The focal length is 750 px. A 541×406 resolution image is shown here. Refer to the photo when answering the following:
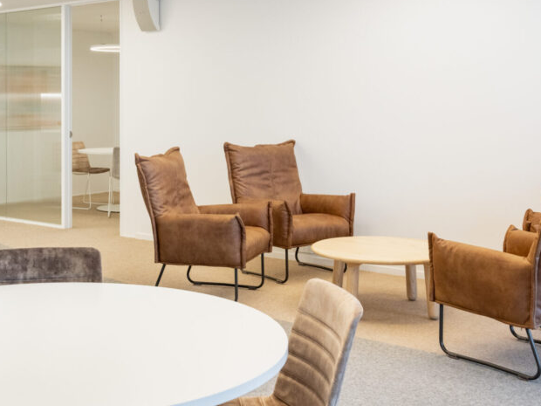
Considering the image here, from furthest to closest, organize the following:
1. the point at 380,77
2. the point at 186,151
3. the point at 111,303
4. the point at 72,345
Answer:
the point at 186,151, the point at 380,77, the point at 111,303, the point at 72,345

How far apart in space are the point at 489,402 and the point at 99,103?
300 inches

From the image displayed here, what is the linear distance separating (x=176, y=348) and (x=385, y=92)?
458 cm

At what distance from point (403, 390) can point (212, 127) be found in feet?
13.1

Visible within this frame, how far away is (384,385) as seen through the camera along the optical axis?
363 centimetres

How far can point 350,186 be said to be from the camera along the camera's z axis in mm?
6282

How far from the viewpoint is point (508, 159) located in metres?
5.48

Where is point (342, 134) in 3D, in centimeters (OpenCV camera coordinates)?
(60, -58, 628)

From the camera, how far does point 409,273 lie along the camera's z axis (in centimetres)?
520

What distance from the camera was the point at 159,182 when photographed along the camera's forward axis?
5.16m

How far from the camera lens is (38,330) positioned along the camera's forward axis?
6.25ft

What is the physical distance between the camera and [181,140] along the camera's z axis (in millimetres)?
7262

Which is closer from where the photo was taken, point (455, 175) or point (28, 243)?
point (455, 175)

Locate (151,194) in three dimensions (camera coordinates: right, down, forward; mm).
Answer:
(-801, -60, 5086)

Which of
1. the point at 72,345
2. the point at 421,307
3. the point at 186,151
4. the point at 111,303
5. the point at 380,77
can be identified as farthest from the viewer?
the point at 186,151

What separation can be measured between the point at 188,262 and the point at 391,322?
4.49 ft

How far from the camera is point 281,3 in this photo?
21.3ft

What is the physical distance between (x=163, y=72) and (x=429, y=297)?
13.4ft

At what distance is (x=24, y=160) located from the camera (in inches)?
344

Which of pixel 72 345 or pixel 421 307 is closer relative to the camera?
pixel 72 345

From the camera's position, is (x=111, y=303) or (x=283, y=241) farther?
(x=283, y=241)

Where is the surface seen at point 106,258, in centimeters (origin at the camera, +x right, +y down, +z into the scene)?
(-141, 48, 653)

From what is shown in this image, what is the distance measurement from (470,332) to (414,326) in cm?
33
